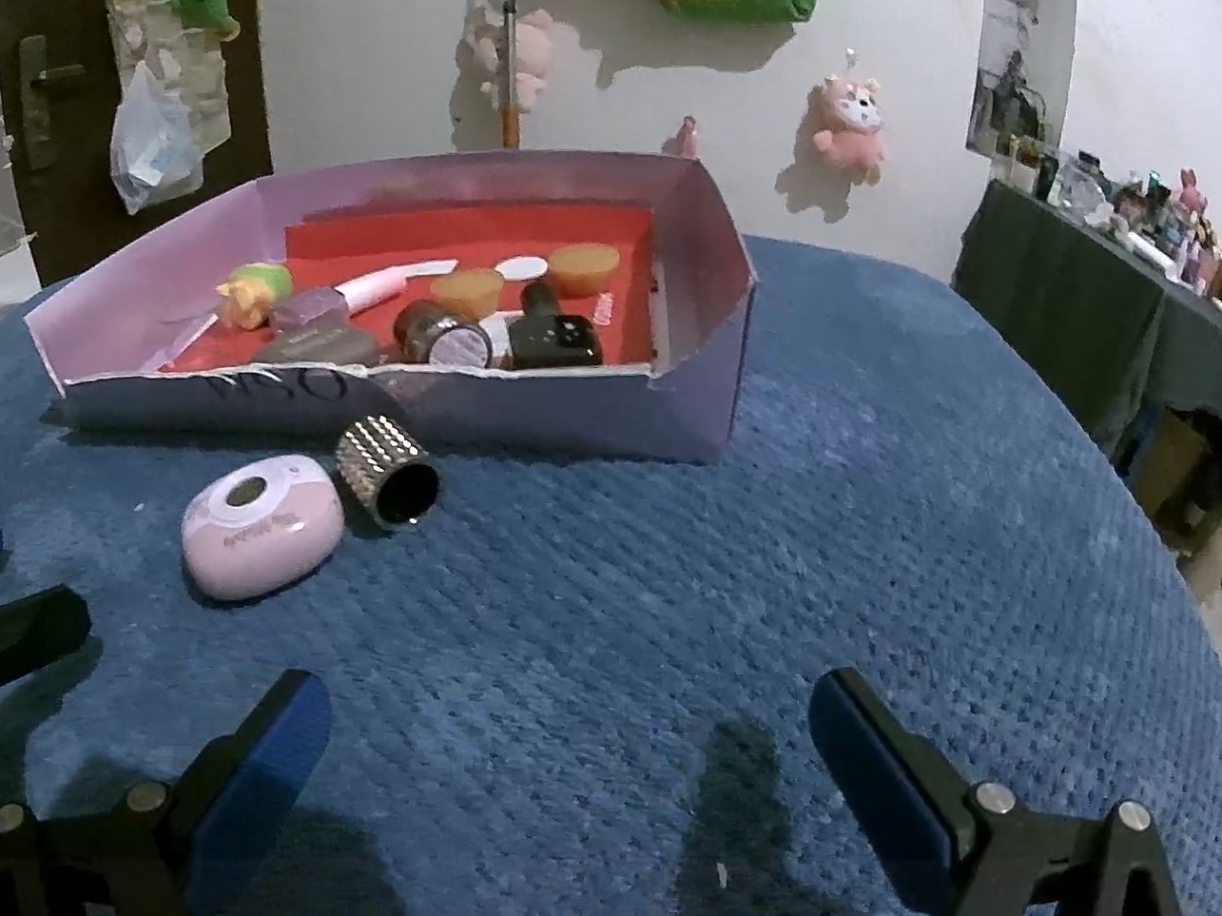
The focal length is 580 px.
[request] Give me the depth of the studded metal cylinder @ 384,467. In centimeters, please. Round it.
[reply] 16 centimeters
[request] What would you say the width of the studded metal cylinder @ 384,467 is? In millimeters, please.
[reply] 24 millimeters
